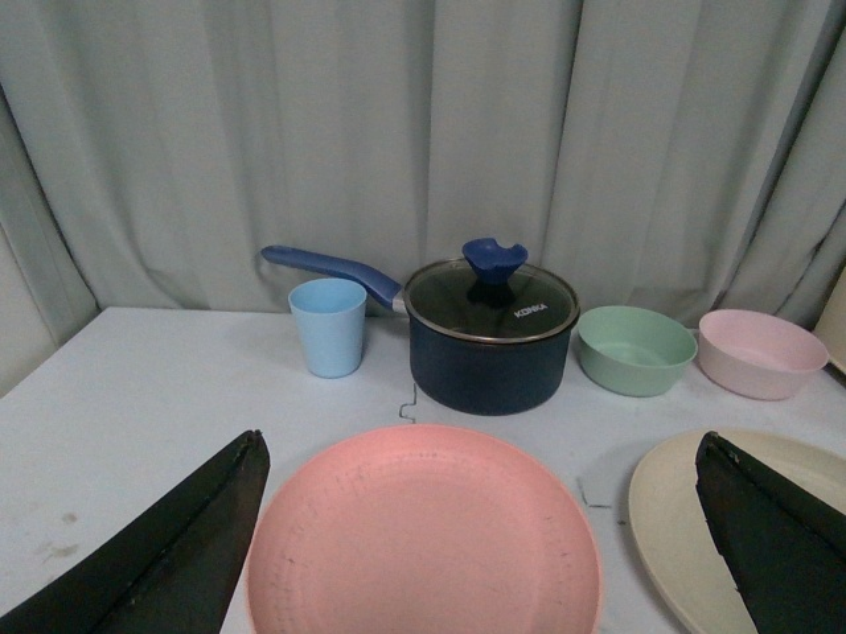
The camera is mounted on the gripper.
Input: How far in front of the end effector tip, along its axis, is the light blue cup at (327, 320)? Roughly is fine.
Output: 36 centimeters or so.
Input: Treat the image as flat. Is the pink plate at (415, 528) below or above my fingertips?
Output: In the image, the pink plate at (415, 528) is below the fingertips.
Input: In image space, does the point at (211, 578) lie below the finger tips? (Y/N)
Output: Y.
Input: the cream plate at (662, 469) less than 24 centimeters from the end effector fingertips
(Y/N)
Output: N
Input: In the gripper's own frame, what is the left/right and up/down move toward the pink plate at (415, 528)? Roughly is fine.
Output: The sideways and vertical offset from the gripper's axis to the pink plate at (415, 528) is 1 centimeter left and 26 centimeters down.
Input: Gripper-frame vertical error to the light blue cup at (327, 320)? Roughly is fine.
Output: Shift 18 centimeters down.
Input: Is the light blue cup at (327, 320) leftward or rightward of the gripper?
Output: Should be left.
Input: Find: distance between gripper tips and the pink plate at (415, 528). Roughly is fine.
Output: 32 centimeters, roughly.
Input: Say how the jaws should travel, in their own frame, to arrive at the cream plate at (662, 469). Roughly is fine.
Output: Move 19 centimeters right, 24 centimeters down and 23 centimeters forward.
